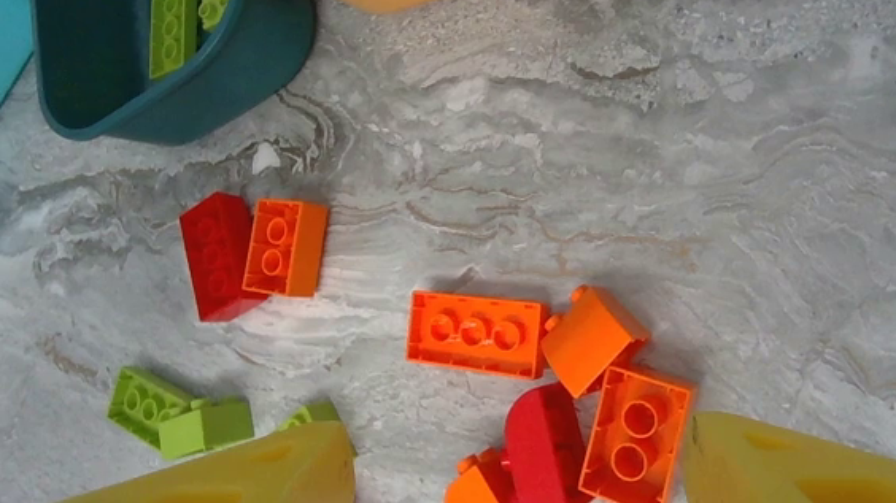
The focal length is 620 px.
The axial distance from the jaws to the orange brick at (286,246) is 0.209 meters.
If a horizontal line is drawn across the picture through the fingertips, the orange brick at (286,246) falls above it.
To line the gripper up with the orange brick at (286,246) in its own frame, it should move 0.114 meters left and 0.079 meters down.
